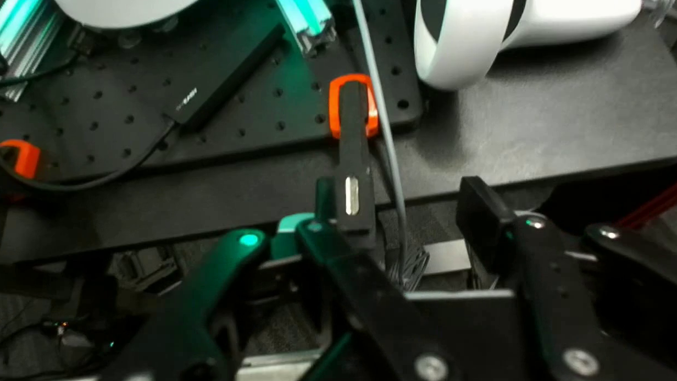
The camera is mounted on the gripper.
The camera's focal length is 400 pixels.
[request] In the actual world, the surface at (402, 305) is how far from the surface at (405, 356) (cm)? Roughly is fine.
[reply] about 1cm
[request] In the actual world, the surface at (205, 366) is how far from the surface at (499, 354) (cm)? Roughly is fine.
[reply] about 6cm
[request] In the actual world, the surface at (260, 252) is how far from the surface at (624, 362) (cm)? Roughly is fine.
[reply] about 8cm
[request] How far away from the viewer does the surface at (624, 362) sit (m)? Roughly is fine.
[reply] about 0.08m
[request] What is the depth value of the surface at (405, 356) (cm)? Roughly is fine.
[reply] about 7cm
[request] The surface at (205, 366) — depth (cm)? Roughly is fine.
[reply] about 8cm
